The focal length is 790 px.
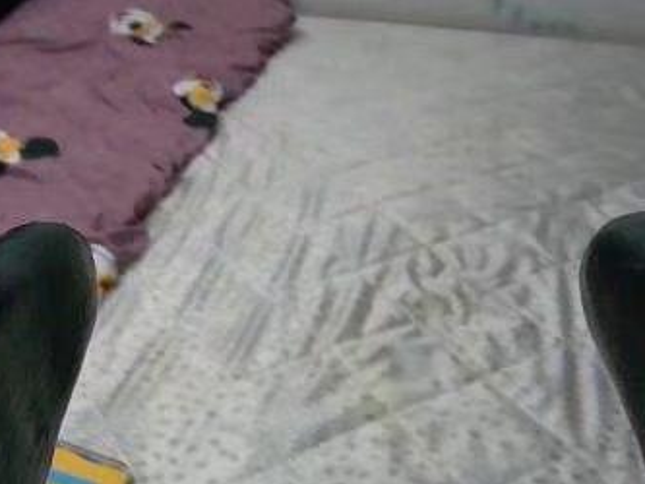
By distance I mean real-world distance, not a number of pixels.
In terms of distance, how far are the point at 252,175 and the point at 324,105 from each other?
0.240 meters

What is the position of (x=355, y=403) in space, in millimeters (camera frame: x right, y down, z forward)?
(26, 133, 654)

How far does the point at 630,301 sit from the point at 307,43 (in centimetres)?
136.0

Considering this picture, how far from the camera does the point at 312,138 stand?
3.531 feet

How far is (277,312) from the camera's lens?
0.752 m

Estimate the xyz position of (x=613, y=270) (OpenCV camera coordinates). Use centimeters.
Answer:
(3.5, 0.3, 9.8)

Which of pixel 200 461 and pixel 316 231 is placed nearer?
pixel 200 461

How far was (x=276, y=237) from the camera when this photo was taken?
865 millimetres

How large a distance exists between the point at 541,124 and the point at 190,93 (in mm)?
502

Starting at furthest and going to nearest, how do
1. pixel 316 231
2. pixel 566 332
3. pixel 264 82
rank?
pixel 264 82
pixel 316 231
pixel 566 332

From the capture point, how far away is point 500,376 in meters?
0.687

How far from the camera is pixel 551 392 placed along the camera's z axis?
67.3 cm

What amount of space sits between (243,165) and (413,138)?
244mm

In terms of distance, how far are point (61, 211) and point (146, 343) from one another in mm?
225

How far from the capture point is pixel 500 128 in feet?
3.668

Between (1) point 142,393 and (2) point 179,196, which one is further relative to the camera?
(2) point 179,196

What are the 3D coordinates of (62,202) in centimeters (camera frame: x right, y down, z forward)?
(-29.0, -4.4, 86.6)

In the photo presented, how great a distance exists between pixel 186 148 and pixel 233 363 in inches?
16.27

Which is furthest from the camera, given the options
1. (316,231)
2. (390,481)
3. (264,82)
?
(264,82)

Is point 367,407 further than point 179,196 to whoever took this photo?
No

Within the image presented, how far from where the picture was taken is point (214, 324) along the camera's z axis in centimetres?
73.5

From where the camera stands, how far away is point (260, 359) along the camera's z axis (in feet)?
2.288

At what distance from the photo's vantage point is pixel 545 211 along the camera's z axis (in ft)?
3.037
